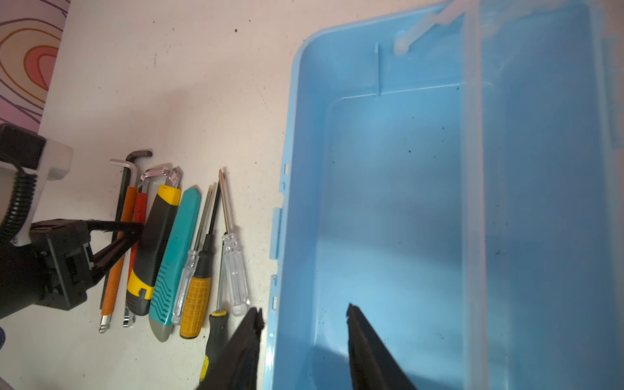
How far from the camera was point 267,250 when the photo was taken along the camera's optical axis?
0.729 feet

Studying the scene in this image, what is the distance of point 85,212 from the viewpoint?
34.0 centimetres

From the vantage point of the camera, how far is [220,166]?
258 mm

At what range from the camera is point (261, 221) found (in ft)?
0.753

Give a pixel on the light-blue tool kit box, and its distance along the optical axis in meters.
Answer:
(388,202), 0.184 meters

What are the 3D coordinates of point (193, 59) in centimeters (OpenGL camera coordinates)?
(-14.7, 17.5, -30.2)

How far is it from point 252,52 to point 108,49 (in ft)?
1.037

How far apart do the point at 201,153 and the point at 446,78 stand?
0.859 feet

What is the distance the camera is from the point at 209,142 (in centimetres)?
27.0

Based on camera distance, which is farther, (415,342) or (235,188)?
(235,188)

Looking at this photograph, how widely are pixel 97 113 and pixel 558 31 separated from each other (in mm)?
544

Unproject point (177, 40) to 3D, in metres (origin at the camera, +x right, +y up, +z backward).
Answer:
(-0.179, 0.211, -0.320)

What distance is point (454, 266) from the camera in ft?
0.533

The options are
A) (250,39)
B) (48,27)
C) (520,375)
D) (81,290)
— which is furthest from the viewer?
(48,27)

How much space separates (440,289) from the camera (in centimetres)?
16.4

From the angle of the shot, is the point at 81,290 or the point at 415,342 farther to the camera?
the point at 81,290

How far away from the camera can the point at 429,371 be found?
0.523ft

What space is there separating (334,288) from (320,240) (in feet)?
0.131
